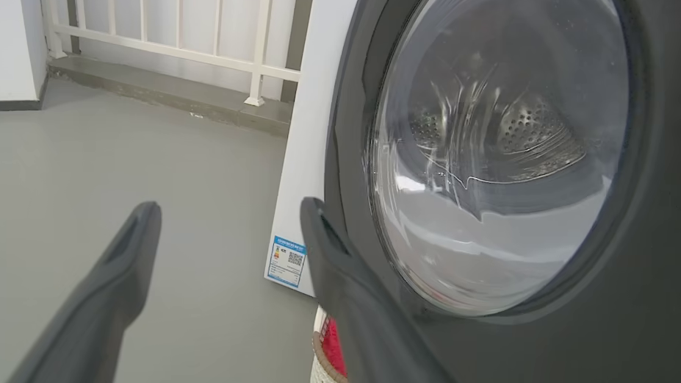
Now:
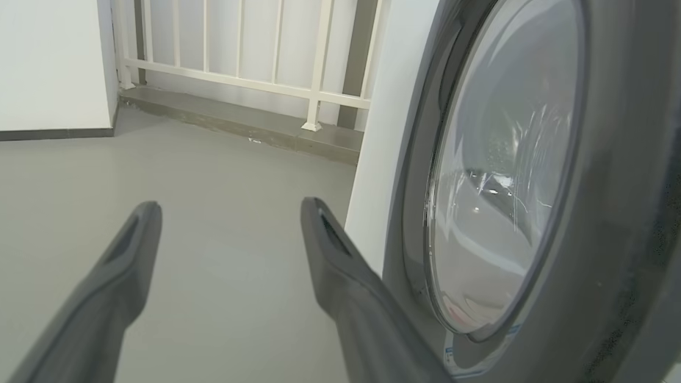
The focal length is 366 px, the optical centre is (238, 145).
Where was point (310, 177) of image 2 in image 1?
[255, 153]
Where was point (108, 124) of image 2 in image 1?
[34, 96]
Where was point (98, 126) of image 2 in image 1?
[22, 98]
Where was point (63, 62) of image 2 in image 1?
out of view
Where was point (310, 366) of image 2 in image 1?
[241, 341]
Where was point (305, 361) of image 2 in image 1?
[236, 336]
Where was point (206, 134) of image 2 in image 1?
[145, 108]
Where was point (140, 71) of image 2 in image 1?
[73, 39]
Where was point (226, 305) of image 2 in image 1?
[158, 285]
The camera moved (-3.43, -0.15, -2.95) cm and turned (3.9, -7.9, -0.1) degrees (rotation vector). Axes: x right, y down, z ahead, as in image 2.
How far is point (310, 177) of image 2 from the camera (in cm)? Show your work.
Match in image 1: (255, 153)
Lens distortion: small
Without the rotation = (255, 153) rotated by (-3.9, 7.9, 0.1) degrees = (306, 178)
Disparity in x = 306 - 310 = -4 px, too small to triangulate
Depth by eye ≈ 124.1 cm
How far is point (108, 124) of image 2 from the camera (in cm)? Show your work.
Match in image 1: (34, 96)
Lens distortion: small
Without the rotation = (34, 96) rotated by (-3.9, 7.9, 0.1) degrees = (97, 123)
Disparity in x = 97 - 108 = -11 px
Pixels from centre = 97 - 238 = -141 px
Depth = (focal length * move right - pixels from centre * move ahead) / disparity = (366 * (-3.43) - (-141) * (-2.95)) / (-11) = (-1255.38 - 415.95) / (-11) = -1671.33 / (-11) = 151.9 cm
